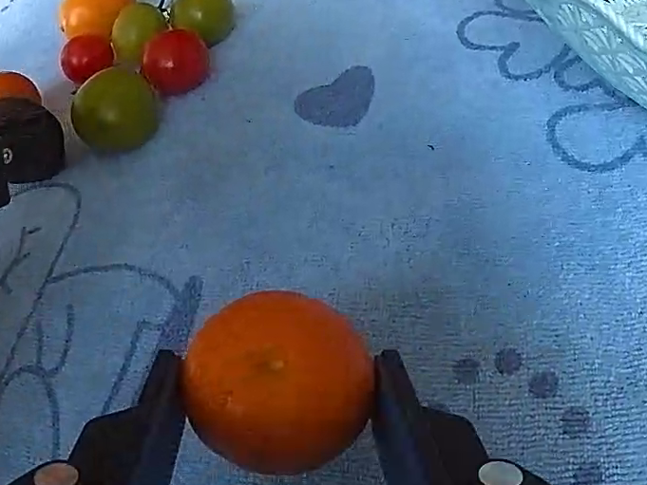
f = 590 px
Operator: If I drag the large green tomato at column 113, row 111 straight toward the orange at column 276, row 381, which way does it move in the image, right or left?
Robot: right
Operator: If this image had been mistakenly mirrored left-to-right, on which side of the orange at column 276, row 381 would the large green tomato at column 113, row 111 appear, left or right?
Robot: right
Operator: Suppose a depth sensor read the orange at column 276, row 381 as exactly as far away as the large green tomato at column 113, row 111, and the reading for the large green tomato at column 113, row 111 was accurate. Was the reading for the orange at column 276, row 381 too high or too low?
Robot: too high
